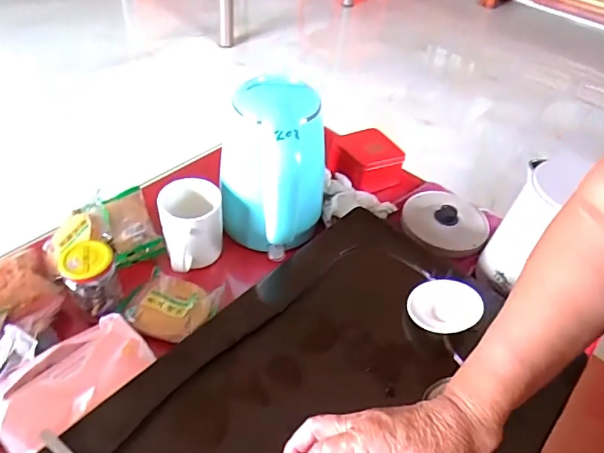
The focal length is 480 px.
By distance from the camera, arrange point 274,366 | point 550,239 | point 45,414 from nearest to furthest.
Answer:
point 550,239
point 45,414
point 274,366

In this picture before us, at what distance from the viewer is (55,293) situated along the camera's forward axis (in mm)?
600

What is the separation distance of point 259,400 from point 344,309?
154 mm

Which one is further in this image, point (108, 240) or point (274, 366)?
point (108, 240)

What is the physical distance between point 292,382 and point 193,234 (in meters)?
0.231

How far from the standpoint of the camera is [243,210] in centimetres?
67.2

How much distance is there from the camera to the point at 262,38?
225.3 centimetres

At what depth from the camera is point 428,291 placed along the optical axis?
1.995ft

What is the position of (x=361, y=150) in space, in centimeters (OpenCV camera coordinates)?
(10.0, -12.8, 80.3)

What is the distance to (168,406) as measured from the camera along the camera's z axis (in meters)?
0.489

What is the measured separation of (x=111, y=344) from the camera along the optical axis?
490mm

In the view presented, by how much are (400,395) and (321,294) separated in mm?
149

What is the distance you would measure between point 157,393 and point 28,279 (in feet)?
0.804

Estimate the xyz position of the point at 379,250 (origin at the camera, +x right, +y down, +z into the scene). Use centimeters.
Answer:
(10.6, 3.3, 66.1)

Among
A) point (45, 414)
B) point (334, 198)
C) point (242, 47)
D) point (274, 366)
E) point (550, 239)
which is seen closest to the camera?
point (550, 239)

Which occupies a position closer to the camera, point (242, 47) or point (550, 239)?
point (550, 239)

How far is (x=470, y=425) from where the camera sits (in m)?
0.349

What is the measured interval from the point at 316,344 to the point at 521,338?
25.2 centimetres

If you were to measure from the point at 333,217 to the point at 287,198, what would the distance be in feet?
0.617

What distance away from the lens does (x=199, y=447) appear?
0.468 metres

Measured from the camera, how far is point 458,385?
0.371 metres

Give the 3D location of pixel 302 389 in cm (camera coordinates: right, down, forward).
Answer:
(0.0, 18.0, 52.7)

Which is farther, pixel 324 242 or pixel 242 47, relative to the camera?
pixel 242 47
